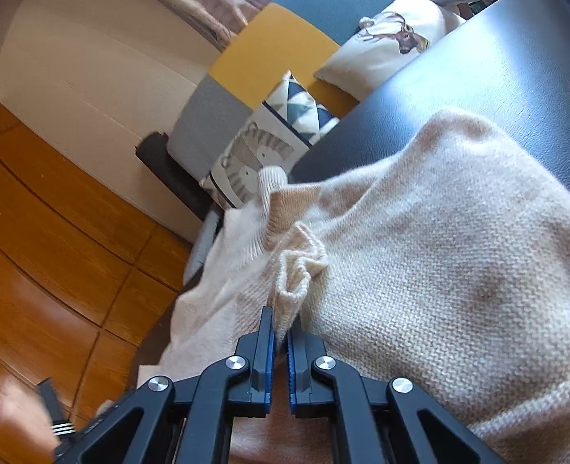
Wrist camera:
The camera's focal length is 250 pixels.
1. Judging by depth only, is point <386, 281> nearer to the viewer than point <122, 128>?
Yes
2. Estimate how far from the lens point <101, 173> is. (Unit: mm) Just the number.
1146
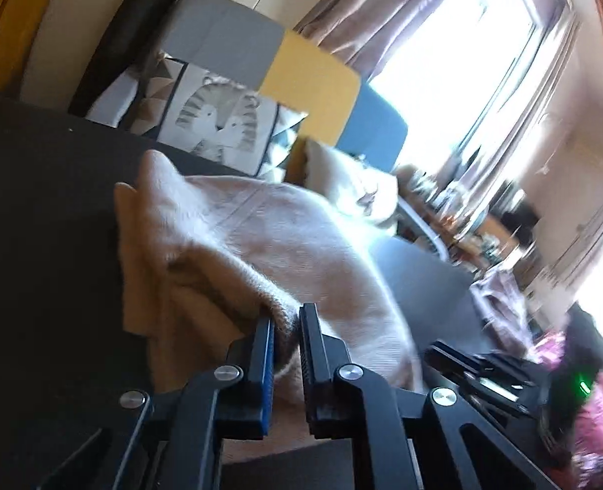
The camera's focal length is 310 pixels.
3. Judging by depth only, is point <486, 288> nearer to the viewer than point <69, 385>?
No
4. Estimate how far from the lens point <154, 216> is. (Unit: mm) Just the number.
189
